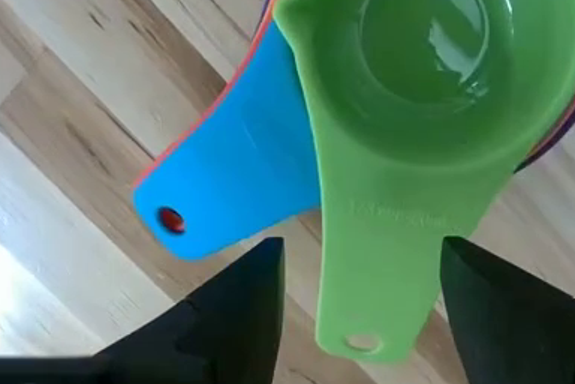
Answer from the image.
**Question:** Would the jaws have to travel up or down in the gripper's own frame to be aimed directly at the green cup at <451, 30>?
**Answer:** up

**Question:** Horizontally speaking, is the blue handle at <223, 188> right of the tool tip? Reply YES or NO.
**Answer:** NO.

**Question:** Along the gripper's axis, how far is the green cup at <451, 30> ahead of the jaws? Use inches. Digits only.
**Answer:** 0.9

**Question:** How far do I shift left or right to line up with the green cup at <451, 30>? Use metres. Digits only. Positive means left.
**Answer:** -0.019

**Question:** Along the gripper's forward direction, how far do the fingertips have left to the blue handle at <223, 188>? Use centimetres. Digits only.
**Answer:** 2.4

